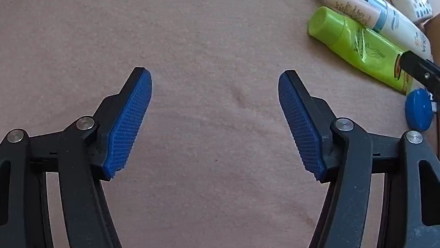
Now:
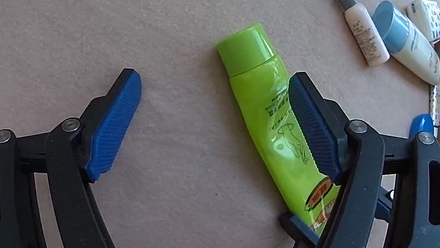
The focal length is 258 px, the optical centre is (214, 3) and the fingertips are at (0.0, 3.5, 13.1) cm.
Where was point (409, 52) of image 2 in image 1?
[390, 31]
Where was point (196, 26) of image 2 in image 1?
[189, 21]
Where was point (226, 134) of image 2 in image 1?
[221, 107]
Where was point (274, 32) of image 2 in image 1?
[255, 22]
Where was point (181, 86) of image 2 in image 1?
[180, 68]
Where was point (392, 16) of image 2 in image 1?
[368, 0]
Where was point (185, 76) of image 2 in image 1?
[182, 61]
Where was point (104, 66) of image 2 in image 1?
[116, 56]
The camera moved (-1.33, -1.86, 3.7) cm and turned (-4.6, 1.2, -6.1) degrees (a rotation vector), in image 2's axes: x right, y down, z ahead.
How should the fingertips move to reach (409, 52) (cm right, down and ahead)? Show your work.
In image 1: (390, 31)
Lens distortion: too large to triangulate
Depth by eye ≈ 20.4 cm
Right of the camera ≈ 19.8 cm
Down from the camera ≈ 5.0 cm
From the fingertips = (right, down, depth) - fingertips = (19.8, 5.0, 20.4) - (0.0, 3.5, 13.1) = (19.8, 1.5, 7.3) cm
Would the fingertips close on that exact spot? no
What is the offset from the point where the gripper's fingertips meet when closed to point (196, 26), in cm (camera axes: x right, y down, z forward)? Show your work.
In image 1: (189, 21)
Lens distortion: small
Corrected for the turn = (189, 21) rotated by (4.6, -1.2, 6.1) degrees = (183, -3)
Shift in y = -3 - 26 = -29 px
Pixels from centre = -3 - 3 = -6 px
Depth = (focal length * move down - pixels from centre * move ahead) / shift = (258 * (-1.86) - (-6) * 3.7) / (-29) = (-479.88 - (-22.2)) / (-29) = -457.68 / (-29) = 15.8 cm
Right of the camera = (x - centre x) * depth / focal length = (196 - 214) * 15.8 / 258 = -1.1 cm
Down from the camera = (y - centre y) * depth / focal length = (26 - 3) * 15.8 / 258 = 1.4 cm
From the fingertips = (right, down, depth) - fingertips = (-1.1, 1.4, 15.8) - (0.0, 3.5, 13.1) = (-1.1, -2.1, 2.7) cm
Would the fingertips close on that exact spot? no
